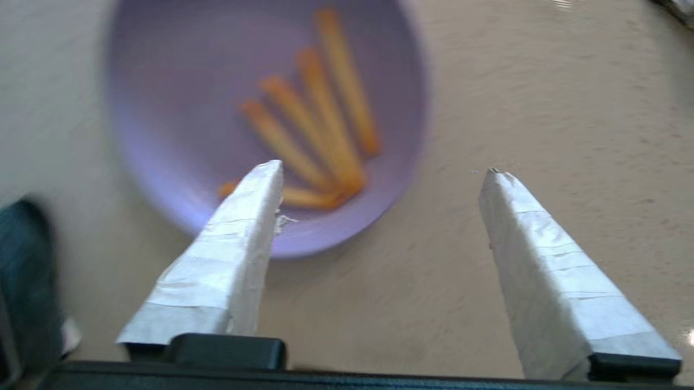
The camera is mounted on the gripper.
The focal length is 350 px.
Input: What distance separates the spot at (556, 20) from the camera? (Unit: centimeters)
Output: 20.5 cm
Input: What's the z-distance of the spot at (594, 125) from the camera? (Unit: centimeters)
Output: 22.0 cm
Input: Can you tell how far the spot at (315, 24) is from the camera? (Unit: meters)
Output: 0.213 m
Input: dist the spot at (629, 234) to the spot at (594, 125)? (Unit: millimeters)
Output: 82 mm
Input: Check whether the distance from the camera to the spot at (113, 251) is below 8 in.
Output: no
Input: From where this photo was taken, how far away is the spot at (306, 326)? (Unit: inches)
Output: 11.2 in
